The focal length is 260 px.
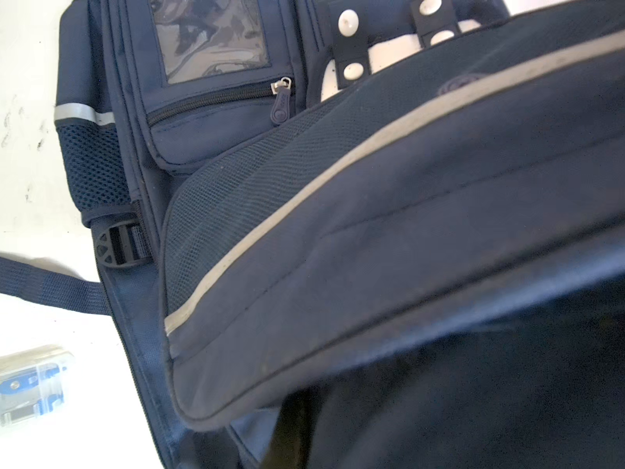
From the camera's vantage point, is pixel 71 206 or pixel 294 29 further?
pixel 71 206

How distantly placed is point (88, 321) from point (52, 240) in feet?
0.229

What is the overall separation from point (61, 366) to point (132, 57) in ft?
0.774

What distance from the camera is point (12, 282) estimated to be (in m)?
0.211

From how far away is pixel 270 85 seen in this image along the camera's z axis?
0.173 meters

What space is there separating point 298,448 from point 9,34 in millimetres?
362

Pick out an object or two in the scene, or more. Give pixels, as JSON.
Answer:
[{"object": "clear plastic case", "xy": [4, 393]}]

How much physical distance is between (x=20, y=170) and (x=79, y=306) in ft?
0.378

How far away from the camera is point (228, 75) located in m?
0.175

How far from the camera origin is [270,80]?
0.173m

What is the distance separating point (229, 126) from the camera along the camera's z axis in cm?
17.5

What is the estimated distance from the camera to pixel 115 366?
225mm

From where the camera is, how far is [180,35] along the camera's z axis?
0.190 metres

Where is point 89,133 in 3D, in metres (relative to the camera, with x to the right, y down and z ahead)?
(-0.176, -0.075, 0.210)

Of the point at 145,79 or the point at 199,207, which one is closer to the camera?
the point at 199,207

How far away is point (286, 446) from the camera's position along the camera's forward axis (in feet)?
0.200

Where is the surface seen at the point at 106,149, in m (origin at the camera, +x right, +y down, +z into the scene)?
(-0.164, -0.064, 0.212)

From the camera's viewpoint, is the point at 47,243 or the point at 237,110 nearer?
the point at 237,110
